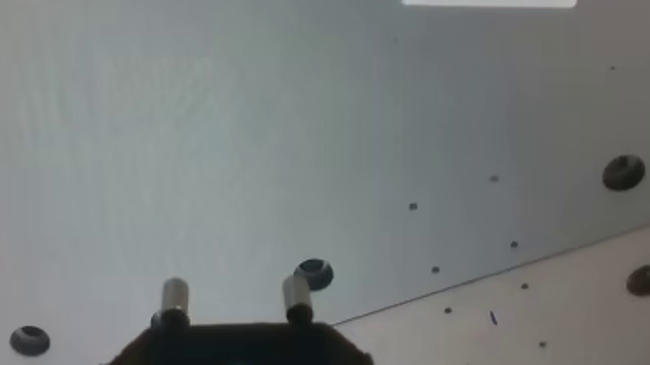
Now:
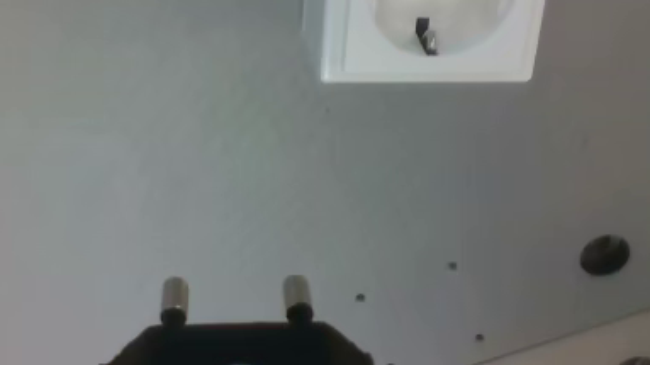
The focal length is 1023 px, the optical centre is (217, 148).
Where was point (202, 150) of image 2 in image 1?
[286, 71]
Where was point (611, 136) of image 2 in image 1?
[634, 66]
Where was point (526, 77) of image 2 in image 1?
[572, 3]
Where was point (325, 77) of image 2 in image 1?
[405, 0]
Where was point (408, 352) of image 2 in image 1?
[452, 256]
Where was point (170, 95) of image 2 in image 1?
[263, 23]
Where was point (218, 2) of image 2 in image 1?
out of view
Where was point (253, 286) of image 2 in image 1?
[322, 194]
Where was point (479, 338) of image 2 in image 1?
[513, 245]
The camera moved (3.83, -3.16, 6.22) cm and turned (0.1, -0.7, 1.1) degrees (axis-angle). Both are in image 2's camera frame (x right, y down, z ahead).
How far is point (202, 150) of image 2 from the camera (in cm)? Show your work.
Match in image 1: (286, 71)
Lens distortion: small
With the camera's turn undone = (286, 71) rotated by (-0.1, 0.7, -1.1) degrees = (297, 71)
Parallax in x = 297 - 202 = 95 px
Pixels from centre = 297 - 217 = 80 px
Depth = (focal length * move right - pixels from centre * move ahead) / parallax = (1023 * 3.83 - 80 * 6.22) / 95 = (3918.09 - 497.6) / 95 = 3420.49 / 95 = 36.0 cm
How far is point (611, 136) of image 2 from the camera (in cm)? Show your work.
Match in image 1: (634, 66)
Lens distortion: small
With the camera's turn undone = (634, 66) rotated by (-0.1, 0.7, -1.1) degrees = (647, 59)
Parallax in y = 59 - 136 = -77 px
Pixels from centre = 59 - 148 = -89 px
Depth = (focal length * move down - pixels from centre * move ahead) / parallax = (1023 * (-3.16) - (-89) * 6.22) / (-77) = (-3232.68 - (-553.58)) / (-77) = -2679.1 / (-77) = 34.8 cm
